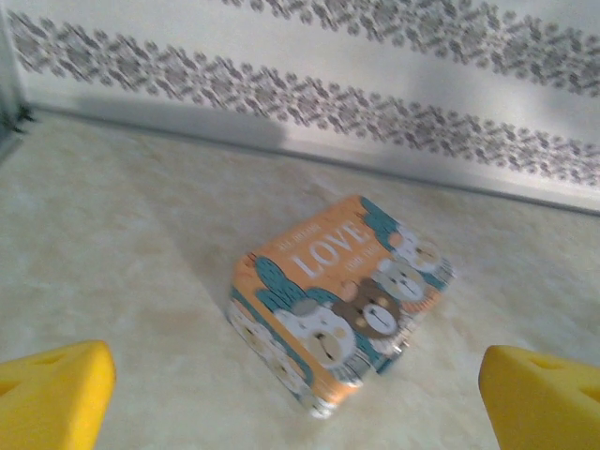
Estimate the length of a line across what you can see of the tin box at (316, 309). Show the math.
Physical size ≈ 18.3 cm
Endpoints: (262, 358), (408, 230)
Size in the image = √((408 − 262)² + (358 − 230)²) = 194 px
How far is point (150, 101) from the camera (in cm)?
50.6
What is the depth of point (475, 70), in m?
0.487
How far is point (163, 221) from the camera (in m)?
0.398
